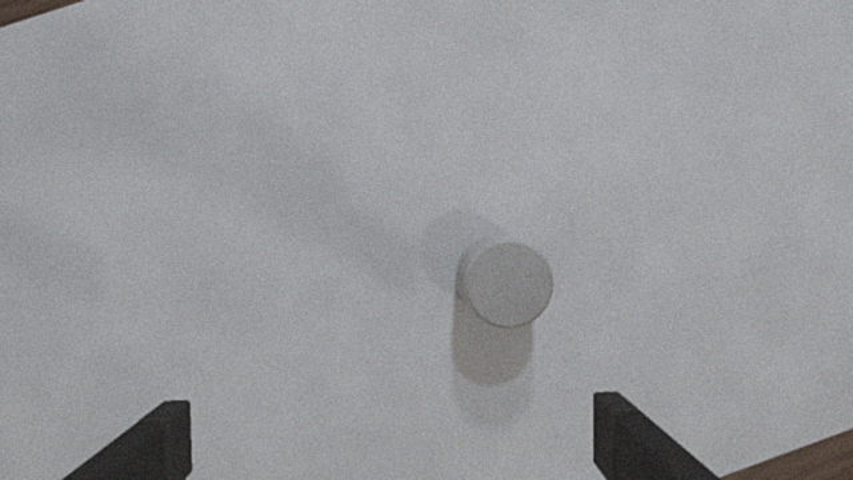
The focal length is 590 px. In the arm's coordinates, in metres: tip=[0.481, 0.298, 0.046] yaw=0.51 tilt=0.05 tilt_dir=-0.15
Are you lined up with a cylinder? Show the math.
Cylinder: at (504, 280)
Where the gripper would land: (392, 345)
Error right in the picture ≈ 0.041 m
Error up in the picture ≈ 0.030 m
Picture right, in the arm's axes = (cos(yaw), sin(yaw)) = (cos(0.51), sin(0.51)) = (0.873, 0.488)
Picture up, in the arm's axes = (-sin(yaw), cos(yaw)) = (-0.488, 0.873)
Move = error right × picture right + error up × picture up = 0.041 × (0.873, 0.488) + 0.030 × (-0.488, 0.873) = (0.021, 0.046) m
Goal = tip + move = (0.481, 0.298) + (0.021, 0.046) = (0.502, 0.344) m
Distance to move = √(0.021² + 0.046²) = 0.051 m
Lined up (within 0.02 m)? 0.051 ≥ 0.02, so no
